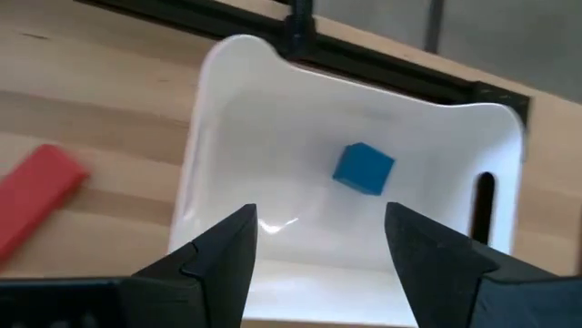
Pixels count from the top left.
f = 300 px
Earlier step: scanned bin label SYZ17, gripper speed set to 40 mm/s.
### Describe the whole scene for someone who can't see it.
The view looks down between two dark gripper fingers at a white bin on a wooden surface. A small blue block sits inside the bin, and a blurry red object lies to the left of it. A black bar runs behind the bin, with a grey area beyond it at the top right.

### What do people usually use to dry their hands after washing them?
A towel

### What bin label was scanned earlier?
The bin label scanned earlier was SYZ17.

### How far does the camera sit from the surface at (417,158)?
Roughly 25.6 cm

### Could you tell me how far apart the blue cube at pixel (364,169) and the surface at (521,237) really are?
Roughly 20.0 cm

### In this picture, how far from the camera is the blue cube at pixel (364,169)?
Roughly 21.5 cm

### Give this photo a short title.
Looking Down Over a Wooden Table

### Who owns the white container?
Can't tell from the photo

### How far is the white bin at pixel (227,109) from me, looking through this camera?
Roughly 22.2 cm

